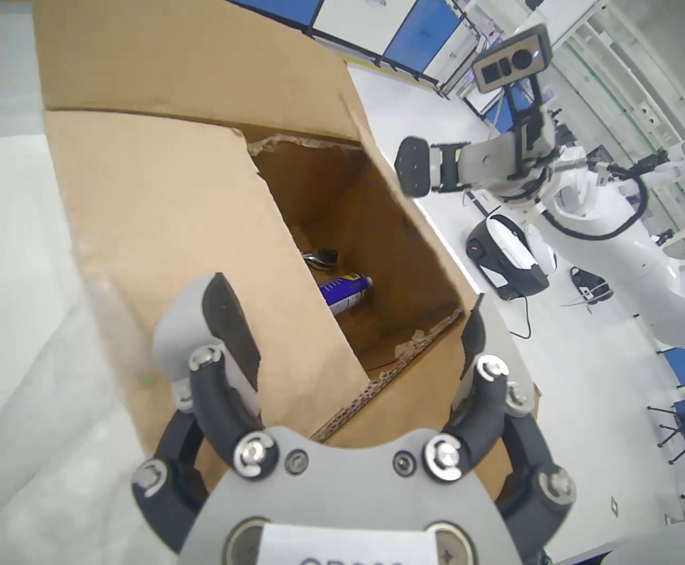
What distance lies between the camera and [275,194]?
1.053ft

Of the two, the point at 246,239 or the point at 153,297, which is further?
the point at 246,239

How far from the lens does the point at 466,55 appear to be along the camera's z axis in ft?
13.730

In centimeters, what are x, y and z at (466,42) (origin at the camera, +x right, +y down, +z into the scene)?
(201.3, -391.5, 388.7)

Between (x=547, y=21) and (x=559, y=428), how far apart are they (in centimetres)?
614.8

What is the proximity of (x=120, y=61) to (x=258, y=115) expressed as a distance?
0.325 ft

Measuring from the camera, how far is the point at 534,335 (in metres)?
2.175

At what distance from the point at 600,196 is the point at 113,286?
0.485 m

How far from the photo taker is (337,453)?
58 millimetres

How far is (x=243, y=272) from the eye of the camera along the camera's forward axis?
159 mm

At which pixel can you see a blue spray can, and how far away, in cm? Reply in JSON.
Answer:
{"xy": [347, 291], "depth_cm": 33.5}

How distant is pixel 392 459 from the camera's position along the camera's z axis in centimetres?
5.7

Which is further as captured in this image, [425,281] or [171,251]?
[425,281]

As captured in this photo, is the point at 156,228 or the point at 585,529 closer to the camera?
the point at 156,228

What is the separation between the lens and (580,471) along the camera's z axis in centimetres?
171.4

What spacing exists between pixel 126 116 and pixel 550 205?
16.60 inches

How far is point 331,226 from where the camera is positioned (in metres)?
0.415

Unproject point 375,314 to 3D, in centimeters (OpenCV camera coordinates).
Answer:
(5.1, 5.0, 39.7)
